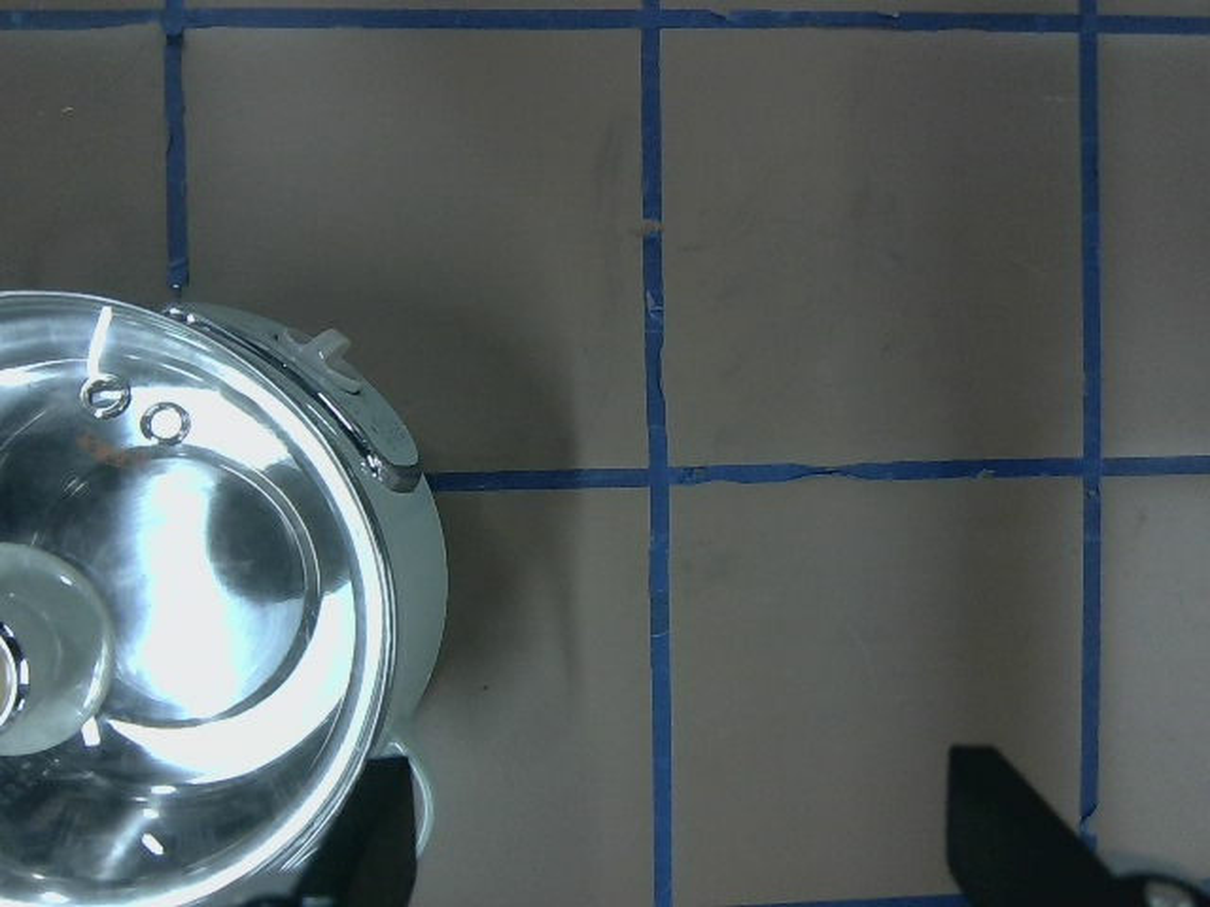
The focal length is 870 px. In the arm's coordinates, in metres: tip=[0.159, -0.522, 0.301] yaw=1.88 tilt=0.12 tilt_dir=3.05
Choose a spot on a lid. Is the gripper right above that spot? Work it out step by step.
Lid: at (191, 569)
Going straight down, the gripper lands at: (608, 577)
Error right in the image ≈ -0.198 m
Error up in the image ≈ 0.013 m
Image right, in the arm's axes = (cos(yaw), sin(yaw)) = (cos(1.88), sin(1.88)) = (-0.304, 0.953)
Image up, in the arm's axes = (-sin(yaw), cos(yaw)) = (-0.953, -0.304)
Move = error right × image right + error up × image up = -0.198 × (-0.304, 0.953) + 0.013 × (-0.953, -0.304) = (0.048, -0.193) m
New position = tip + move = (0.159, -0.522) + (0.048, -0.193) = (0.207, -0.715) m
Distance to move = √(0.048² + (-0.193)²) = 0.199 m
Lined up (within 0.02 m)? 0.199 ≥ 0.02, so no
